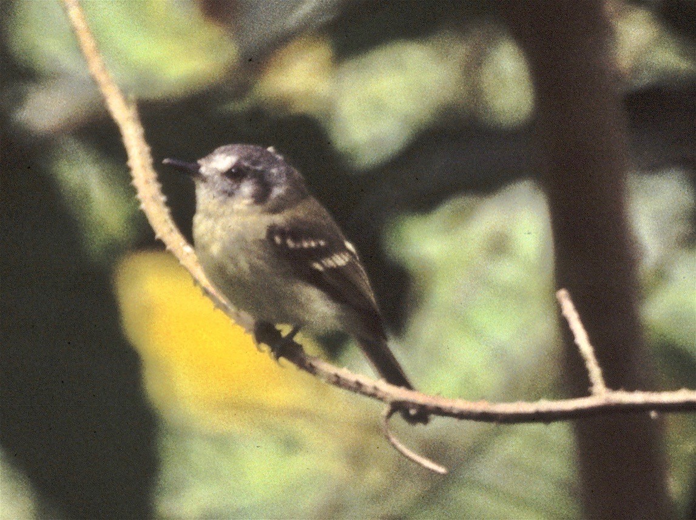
Which is larger when measured along its greatest length, the small bird near x=284, y=253 or the brown branch stub near x=582, y=343?
A. the small bird
B. the brown branch stub
Answer:
A.
What's farther from the viewpoint: the small bird near x=284, y=253 or the brown branch stub near x=582, y=343?
A. the small bird
B. the brown branch stub
Answer:
A.
